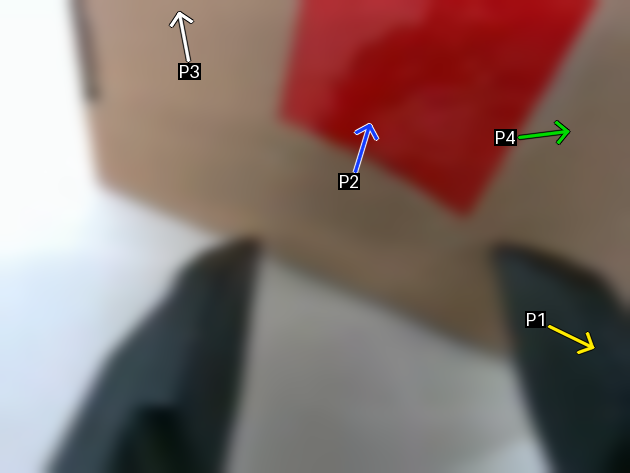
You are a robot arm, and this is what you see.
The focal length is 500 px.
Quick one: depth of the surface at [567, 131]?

2.9 in.

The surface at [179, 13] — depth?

3.6 in.

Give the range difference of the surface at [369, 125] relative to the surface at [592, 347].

0.9 in.

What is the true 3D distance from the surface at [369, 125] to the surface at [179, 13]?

1.6 in.

